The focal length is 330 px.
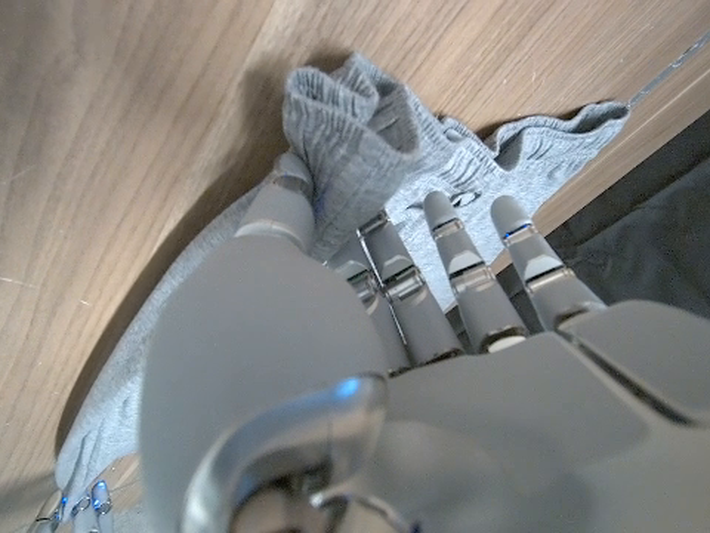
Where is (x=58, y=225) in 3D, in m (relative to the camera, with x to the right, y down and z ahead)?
(-0.129, -0.016, 0.142)

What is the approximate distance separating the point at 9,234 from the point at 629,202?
0.709 meters

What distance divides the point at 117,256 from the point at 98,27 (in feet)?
0.337

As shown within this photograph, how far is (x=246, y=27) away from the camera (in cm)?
12.3

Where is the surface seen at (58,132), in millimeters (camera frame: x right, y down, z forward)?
(-106, -44, 117)

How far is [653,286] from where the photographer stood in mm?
505

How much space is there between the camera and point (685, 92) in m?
0.390

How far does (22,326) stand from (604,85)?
439mm

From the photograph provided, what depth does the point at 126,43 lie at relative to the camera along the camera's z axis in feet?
0.358

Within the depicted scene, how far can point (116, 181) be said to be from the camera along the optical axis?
0.140 metres

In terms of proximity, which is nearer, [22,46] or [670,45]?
[22,46]

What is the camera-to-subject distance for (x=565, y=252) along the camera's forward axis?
1.901ft

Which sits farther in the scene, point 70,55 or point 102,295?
point 102,295

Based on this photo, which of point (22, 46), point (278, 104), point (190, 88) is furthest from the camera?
point (278, 104)

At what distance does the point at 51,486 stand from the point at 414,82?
1.723ft

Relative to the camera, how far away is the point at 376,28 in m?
0.149

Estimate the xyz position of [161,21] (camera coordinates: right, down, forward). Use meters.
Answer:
(-0.063, -0.073, 0.110)

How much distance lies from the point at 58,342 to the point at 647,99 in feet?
1.799

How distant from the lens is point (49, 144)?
119mm

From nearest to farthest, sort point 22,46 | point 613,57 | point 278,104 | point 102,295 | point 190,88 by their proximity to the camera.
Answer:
1. point 22,46
2. point 190,88
3. point 278,104
4. point 102,295
5. point 613,57

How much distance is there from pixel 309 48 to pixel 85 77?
0.081 metres

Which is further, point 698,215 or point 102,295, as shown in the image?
point 698,215

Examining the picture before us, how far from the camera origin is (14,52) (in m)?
0.098
